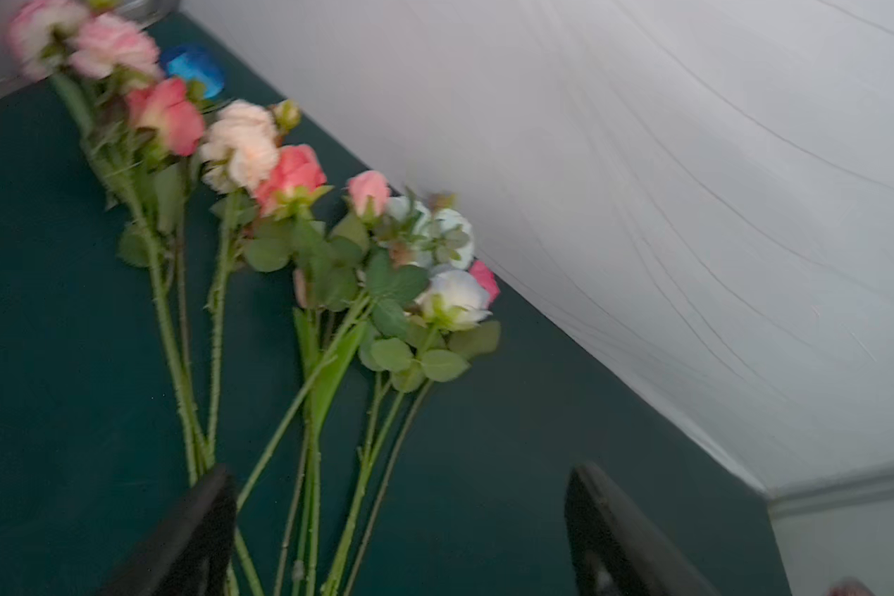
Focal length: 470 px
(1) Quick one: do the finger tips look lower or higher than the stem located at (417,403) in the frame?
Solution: lower
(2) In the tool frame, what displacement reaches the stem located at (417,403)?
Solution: 0.019 metres right, 0.266 metres down, 0.283 metres forward
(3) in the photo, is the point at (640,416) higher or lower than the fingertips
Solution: higher
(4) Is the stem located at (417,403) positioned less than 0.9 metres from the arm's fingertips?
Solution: yes
